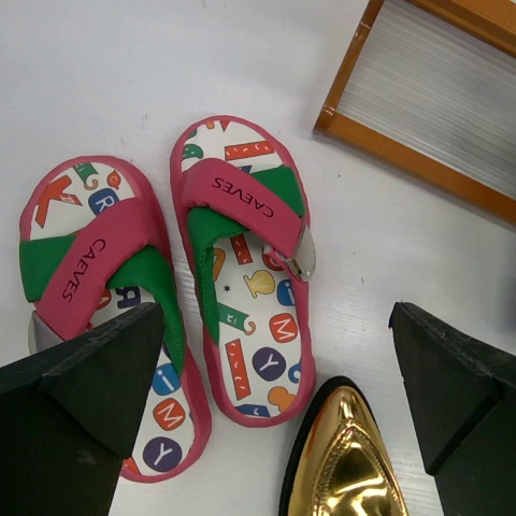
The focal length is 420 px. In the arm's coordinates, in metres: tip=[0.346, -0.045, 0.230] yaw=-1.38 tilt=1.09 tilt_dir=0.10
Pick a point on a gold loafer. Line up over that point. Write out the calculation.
Gold loafer: pixel (339, 473)
Going straight down, the gripper lands at: (246, 328)
Gap right in the image: about 0.069 m
Gap up in the image: about -0.107 m
Image right, in the arm's axes = (cos(yaw), sin(yaw)) = (cos(-1.38), sin(-1.38)) = (0.190, -0.982)
Image up, in the arm's axes = (-sin(yaw), cos(yaw)) = (0.982, 0.190)
Move = gap right * image right + gap up * image up = 0.069 * (0.190, -0.982) + (-0.107) * (0.982, 0.190) = (-0.092, -0.088) m
Goal = tip + move = (0.346, -0.045) + (-0.092, -0.088) = (0.254, -0.133) m
Length of the move = sqrt((-0.092)^2 + (-0.088)^2) = 0.127 m
Lined up before moving (within 0.02 m)? 0.127 >= 0.02, so no
